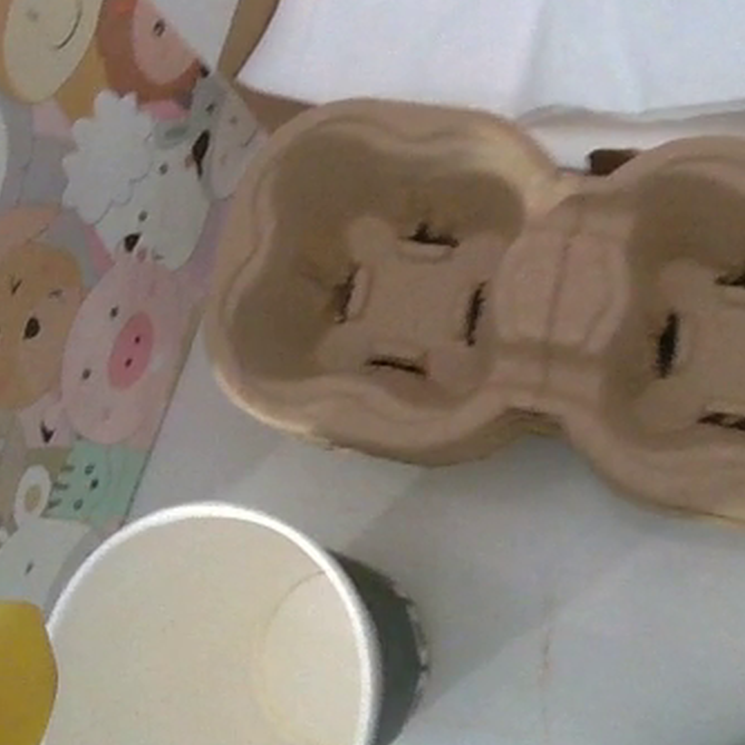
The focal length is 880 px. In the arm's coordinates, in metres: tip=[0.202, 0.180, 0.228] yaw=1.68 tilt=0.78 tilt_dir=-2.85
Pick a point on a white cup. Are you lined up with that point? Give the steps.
White cup: pixel (242, 665)
Where the gripper would land, going straight down: (595, 621)
Error right in the image ≈ -0.121 m
Error up in the image ≈ -0.015 m
Image right, in the arm's axes = (cos(yaw), sin(yaw)) = (cos(1.68), sin(1.68)) = (-0.109, 0.994)
Image up, in the arm's axes = (-sin(yaw), cos(yaw)) = (-0.994, -0.109)
Move = error right × image right + error up × image up = -0.121 × (-0.109, 0.994) + (-0.015) × (-0.994, -0.109) = (0.028, -0.119) m
New position = tip + move = (0.202, 0.180) + (0.028, -0.119) = (0.230, 0.061) m
Length of the move = √(0.028² + (-0.119)²) = 0.122 m
Lined up (within 0.02 m)? 0.122 ≥ 0.02, so no
